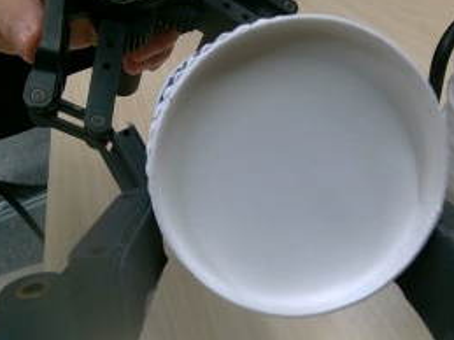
Edge to edge, the paper cup at (x=298, y=153) spans 5.9 cm.
